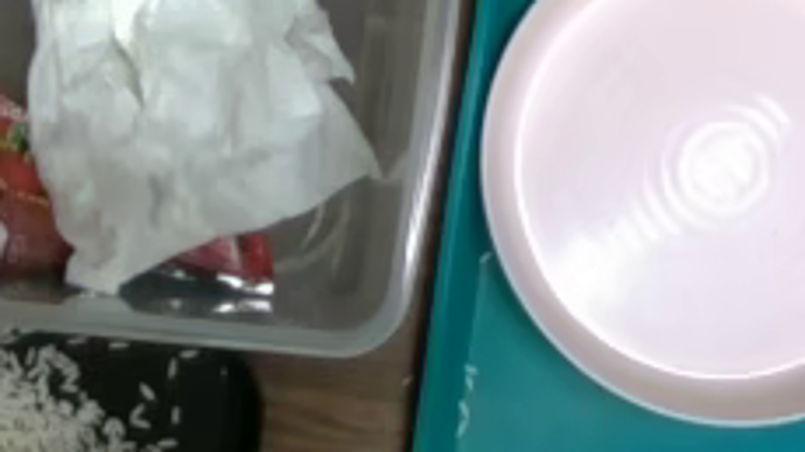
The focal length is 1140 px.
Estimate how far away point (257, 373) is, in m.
0.41
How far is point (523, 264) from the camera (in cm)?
41.0
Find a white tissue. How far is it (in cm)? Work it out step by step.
Pixel: (197, 138)
Edge pixels: (33, 71), (320, 8)
Size in the image = √((320 - 33)² + (71 - 8)²) = 294 px
Real size ≈ 9.7 cm
Depth = focal length · real size / size in the image = 1140 · 9.7 / 294 = 37.6 cm
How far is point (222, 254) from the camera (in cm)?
39.4
